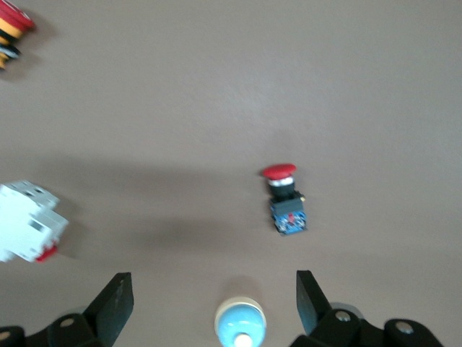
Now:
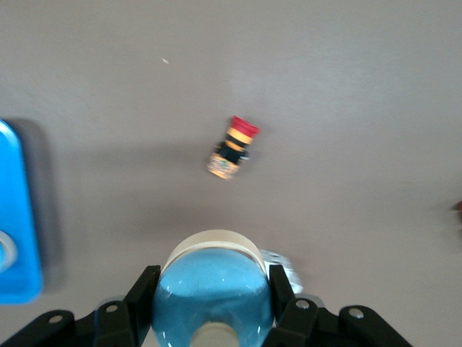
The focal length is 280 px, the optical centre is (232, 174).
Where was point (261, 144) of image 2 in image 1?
[41, 48]
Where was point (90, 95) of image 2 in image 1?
out of view
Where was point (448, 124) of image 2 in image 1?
[262, 74]
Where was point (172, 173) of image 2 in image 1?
out of view
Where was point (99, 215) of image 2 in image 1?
out of view
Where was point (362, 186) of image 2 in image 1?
[158, 126]
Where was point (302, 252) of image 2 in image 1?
[78, 195]
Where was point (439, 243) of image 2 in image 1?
[241, 213]
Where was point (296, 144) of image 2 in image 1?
[84, 58]
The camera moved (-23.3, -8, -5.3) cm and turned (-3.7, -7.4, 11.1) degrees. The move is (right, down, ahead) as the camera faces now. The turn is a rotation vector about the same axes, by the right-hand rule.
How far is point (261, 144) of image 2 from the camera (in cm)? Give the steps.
In image 1: (41, 48)
Lens distortion: small
With the camera's turn undone = (41, 48) rotated by (3.7, 7.4, -11.1) degrees = (65, 71)
Disparity in x = 65 - 261 = -196 px
Pixels from centre = 65 - 232 = -167 px
Depth = (focal length * move right - pixels from centre * move ahead) / disparity = (280 * (-23.3) - (-167) * (-5.3)) / (-196) = (-6524 - 885.1) / (-196) = -7409.1 / (-196) = 37.8 cm
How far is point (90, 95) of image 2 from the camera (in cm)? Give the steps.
In image 1: out of view, so can't triangulate
Depth by eye ≈ 36.9 cm
